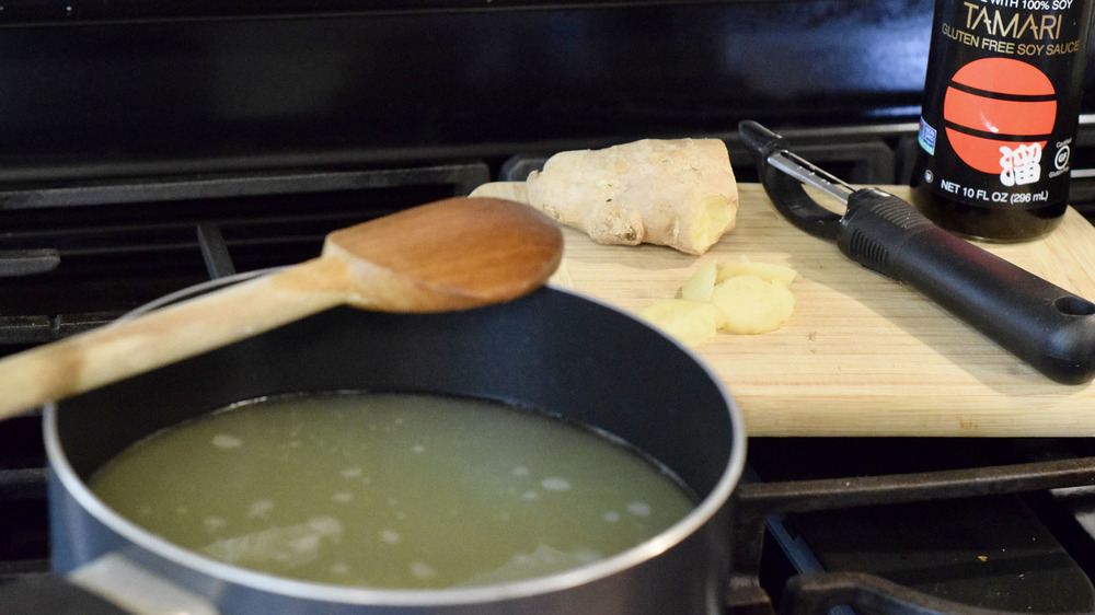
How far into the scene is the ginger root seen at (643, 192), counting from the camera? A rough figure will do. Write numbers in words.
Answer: fifty-nine centimetres
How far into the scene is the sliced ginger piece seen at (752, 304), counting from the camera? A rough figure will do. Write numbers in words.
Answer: fifty-four centimetres
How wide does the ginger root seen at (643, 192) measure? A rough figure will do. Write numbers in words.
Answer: four centimetres
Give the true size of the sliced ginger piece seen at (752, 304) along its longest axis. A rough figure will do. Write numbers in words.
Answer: three centimetres
